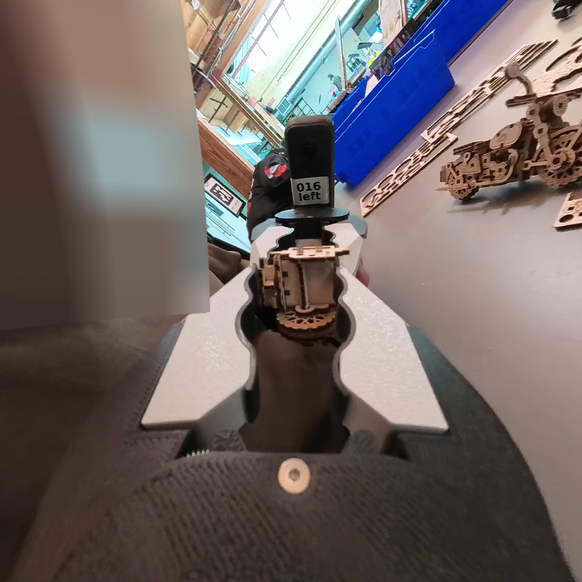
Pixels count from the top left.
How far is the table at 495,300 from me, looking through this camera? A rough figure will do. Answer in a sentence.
In this image, the depth of the table at 495,300 is roughly 18 centimeters.
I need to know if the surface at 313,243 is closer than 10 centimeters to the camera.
Nope
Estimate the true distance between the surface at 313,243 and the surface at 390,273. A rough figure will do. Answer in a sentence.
Going straight from the surface at 313,243 to the surface at 390,273 covers 10 centimeters.
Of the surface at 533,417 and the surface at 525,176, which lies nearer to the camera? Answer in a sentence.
Of the surface at 533,417 and the surface at 525,176, the one in front from the camera's view is the surface at 533,417.
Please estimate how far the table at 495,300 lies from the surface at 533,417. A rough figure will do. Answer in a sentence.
The Euclidean distance from the table at 495,300 to the surface at 533,417 measures 8 centimeters.
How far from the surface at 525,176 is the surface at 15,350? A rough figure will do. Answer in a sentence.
The distance from the surface at 15,350 to the surface at 525,176 is 37 centimeters.
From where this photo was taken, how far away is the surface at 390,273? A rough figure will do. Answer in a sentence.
The surface at 390,273 is at a depth of 29 centimeters.
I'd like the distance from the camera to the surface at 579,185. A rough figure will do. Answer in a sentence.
Along the camera's viewing axis, the surface at 579,185 is 18 centimeters out.
